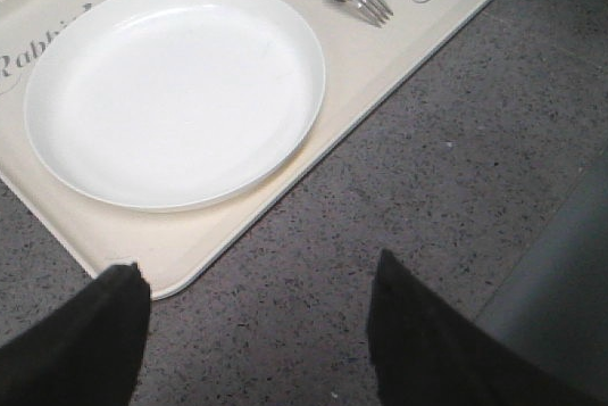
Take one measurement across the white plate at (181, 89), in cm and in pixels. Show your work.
Actual size ≈ 18.1 cm
Edges: (25, 110), (324, 79)
Size in the image = √((324 - 25)² + (110 - 79)²) = 301 px
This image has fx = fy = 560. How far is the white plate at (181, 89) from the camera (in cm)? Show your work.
Distance from the camera = focal length × actual size / size in the image = 560 × 18.1 / 301 = 33.7 cm
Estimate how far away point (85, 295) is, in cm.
9.8
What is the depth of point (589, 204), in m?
0.297
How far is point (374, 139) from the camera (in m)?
0.330
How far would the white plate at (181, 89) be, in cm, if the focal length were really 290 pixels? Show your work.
Distance from the camera = focal length × actual size / size in the image = 290 × 18.1 / 301 = 17.4 cm
